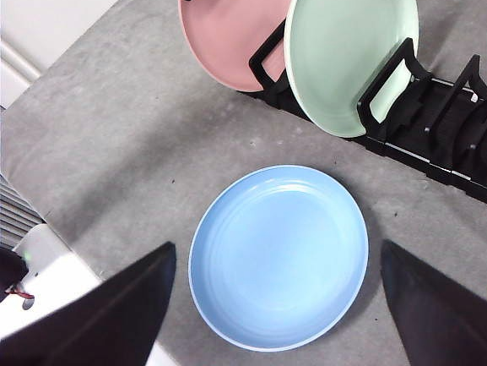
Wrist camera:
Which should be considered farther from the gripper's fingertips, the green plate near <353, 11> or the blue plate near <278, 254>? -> green plate
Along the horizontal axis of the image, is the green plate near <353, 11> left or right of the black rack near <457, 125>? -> left
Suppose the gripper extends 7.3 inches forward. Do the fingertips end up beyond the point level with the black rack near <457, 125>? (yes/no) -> no
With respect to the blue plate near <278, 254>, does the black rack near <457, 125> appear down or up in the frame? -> up
